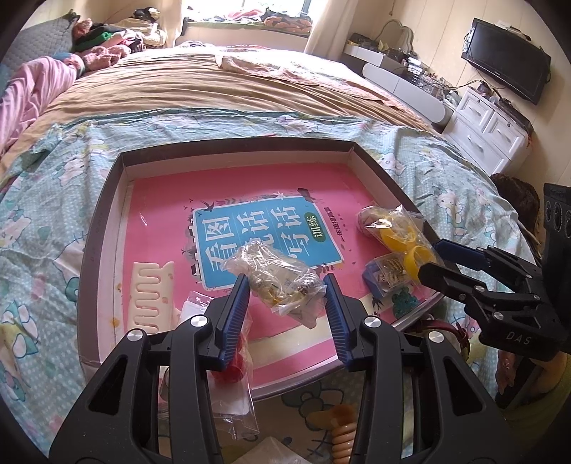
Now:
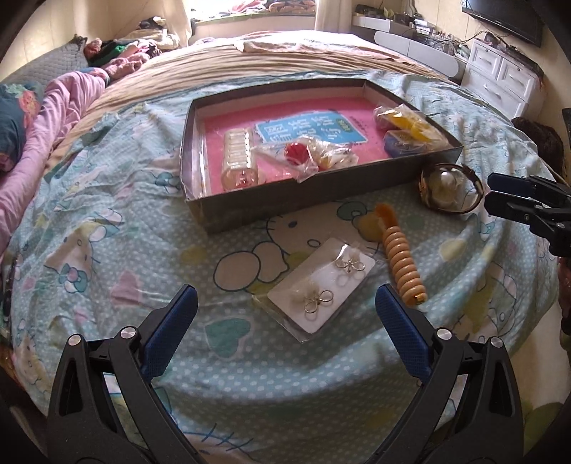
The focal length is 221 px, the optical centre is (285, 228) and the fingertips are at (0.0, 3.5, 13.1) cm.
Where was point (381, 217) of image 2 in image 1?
[336, 417]
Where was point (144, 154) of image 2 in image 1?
[59, 229]
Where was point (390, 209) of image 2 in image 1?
[350, 410]
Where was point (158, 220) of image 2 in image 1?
[73, 359]
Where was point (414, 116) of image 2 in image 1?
[412, 235]
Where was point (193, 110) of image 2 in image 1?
[119, 170]
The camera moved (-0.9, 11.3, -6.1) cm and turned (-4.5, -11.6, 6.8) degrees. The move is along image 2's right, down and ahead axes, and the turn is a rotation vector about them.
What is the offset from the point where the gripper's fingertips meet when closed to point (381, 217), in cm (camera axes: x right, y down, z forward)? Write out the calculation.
Match in image 1: (336, 417)
Lens distortion: too large to triangulate
Depth by eye ≈ 15.6 cm
Right of the camera ≈ 7.3 cm
Down from the camera ≈ -0.8 cm
From the fingertips = (right, down, depth) - fingertips = (7.3, -0.8, 15.6) - (0.0, 3.5, 13.1) = (7.3, -4.3, 2.5) cm
Between the fingers? no
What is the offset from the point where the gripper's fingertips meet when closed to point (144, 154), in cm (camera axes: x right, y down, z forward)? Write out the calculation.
Match in image 1: (59, 229)
Lens distortion: too large to triangulate
Depth by eye ≈ 24.1 cm
Right of the camera ≈ -19.0 cm
Down from the camera ≈ -9.9 cm
From the fingertips = (right, down, depth) - fingertips = (-19.0, -9.9, 24.1) - (0.0, 3.5, 13.1) = (-19.0, -13.4, 11.0) cm
Between the fingers? no
